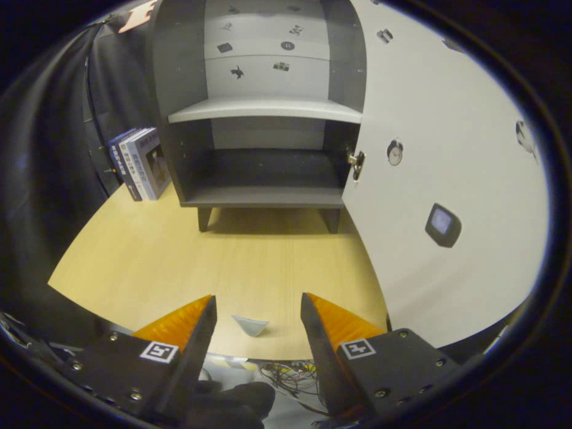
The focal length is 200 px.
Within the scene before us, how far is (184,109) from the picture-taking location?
302 mm

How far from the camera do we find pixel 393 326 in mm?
198

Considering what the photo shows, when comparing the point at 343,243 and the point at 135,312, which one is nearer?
the point at 135,312

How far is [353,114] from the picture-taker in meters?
0.294

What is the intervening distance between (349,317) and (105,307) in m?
0.508

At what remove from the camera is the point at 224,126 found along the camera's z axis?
54.8cm

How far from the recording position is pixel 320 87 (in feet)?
1.582

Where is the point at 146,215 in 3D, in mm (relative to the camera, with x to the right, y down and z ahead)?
(-425, -1, 510)

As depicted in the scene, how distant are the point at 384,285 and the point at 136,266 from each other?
521mm

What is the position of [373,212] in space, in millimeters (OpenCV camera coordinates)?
(136, -4, 293)

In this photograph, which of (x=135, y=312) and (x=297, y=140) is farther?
(x=297, y=140)

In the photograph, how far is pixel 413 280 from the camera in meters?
0.188

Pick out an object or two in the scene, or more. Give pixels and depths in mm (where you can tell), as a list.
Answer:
- light wooden desk (231, 263): 408 mm
- small dark-grey wooden cabinet (261, 116)

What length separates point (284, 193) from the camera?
1.389 feet

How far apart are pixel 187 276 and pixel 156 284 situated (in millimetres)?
80

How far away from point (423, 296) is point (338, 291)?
220 millimetres

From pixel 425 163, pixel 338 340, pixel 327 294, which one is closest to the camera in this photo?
pixel 338 340

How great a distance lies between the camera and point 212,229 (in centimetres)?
47.8
